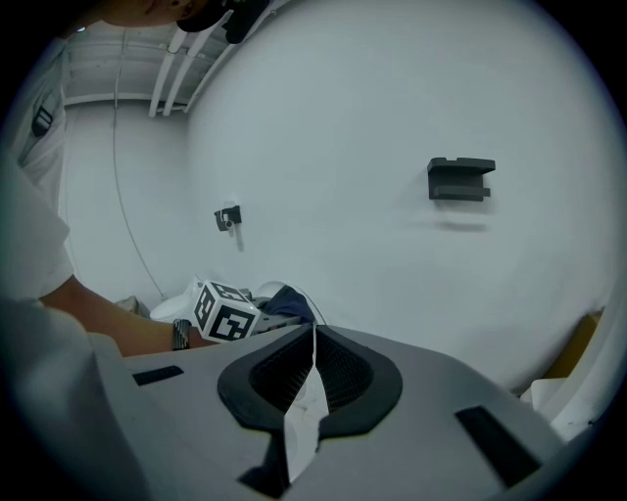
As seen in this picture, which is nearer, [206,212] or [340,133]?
[340,133]

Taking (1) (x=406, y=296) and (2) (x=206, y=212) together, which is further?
(2) (x=206, y=212)

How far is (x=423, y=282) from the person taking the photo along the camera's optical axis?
424mm

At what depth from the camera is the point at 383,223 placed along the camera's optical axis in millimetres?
452

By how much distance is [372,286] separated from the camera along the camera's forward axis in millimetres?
527

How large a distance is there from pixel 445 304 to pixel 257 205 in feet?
3.082

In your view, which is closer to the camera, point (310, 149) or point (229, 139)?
point (310, 149)

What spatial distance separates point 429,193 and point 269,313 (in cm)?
51.7

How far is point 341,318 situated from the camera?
25.52 inches

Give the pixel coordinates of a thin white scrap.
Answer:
(307, 416)

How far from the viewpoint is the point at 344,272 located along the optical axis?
57.6cm

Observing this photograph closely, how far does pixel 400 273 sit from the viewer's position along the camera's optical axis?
1.515 feet

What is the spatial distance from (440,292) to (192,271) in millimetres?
2080

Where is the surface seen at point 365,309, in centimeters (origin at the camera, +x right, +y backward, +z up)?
(20.5, -56.8, -23.2)

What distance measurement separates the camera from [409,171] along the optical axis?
0.365m

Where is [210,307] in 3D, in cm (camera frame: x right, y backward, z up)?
(-14.1, -16.7, -7.3)

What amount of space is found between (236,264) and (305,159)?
0.875m

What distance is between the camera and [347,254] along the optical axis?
55.1 centimetres
